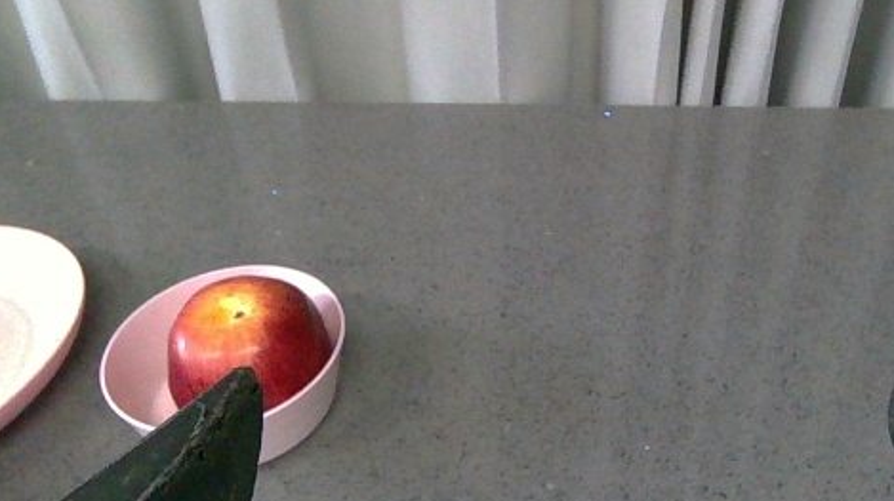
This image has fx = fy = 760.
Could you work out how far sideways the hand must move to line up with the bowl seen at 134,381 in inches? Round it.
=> left 8in
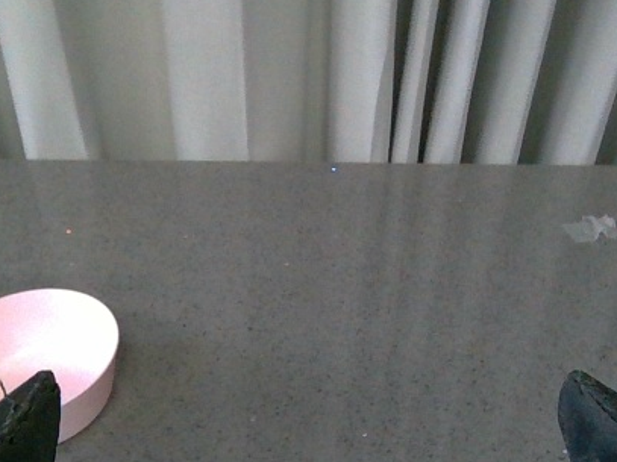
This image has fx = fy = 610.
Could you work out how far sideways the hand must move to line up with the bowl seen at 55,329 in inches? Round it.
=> left 6in
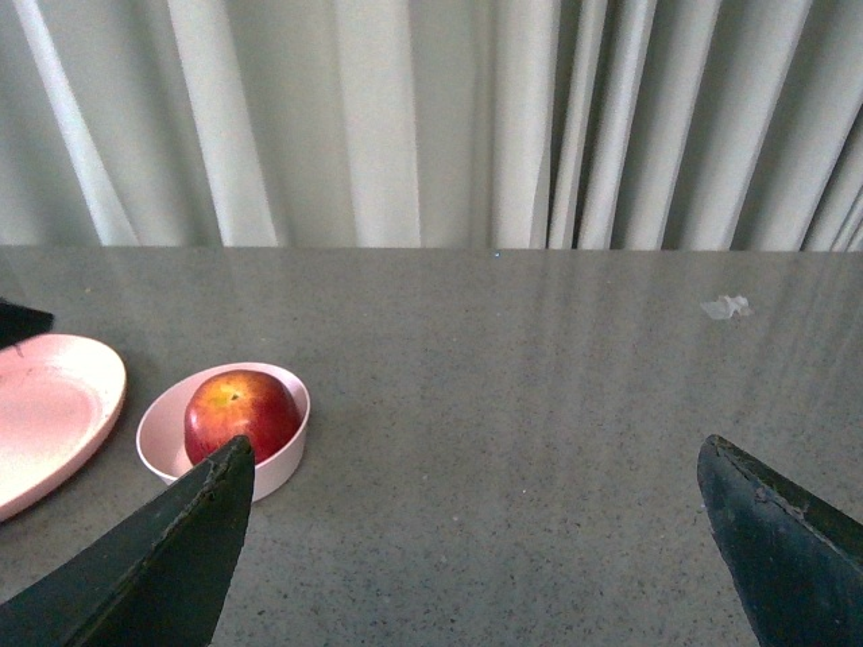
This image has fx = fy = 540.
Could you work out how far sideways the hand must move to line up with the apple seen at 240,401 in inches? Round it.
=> left 5in
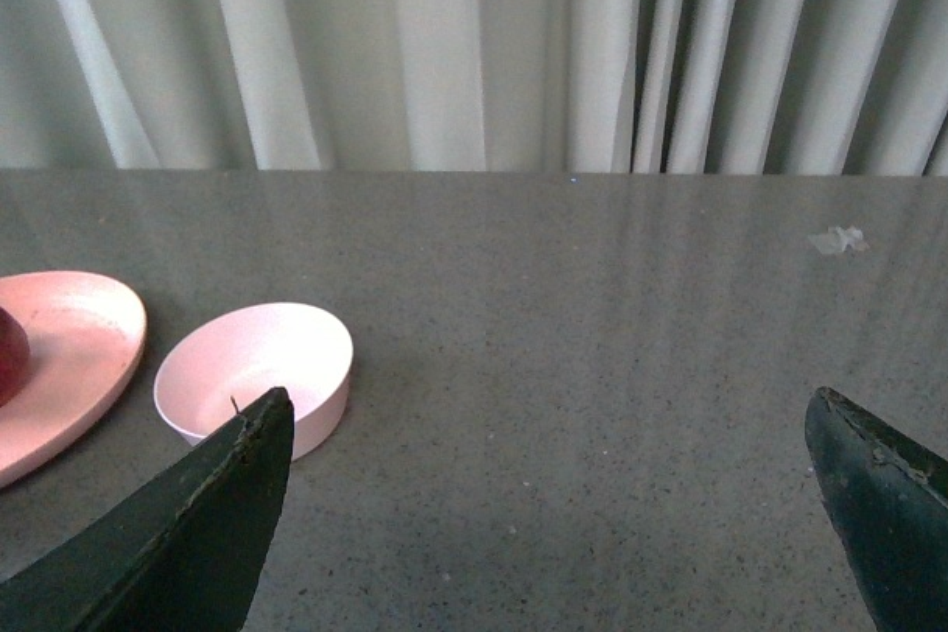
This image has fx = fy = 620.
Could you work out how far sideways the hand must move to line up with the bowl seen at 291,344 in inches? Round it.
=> left 6in
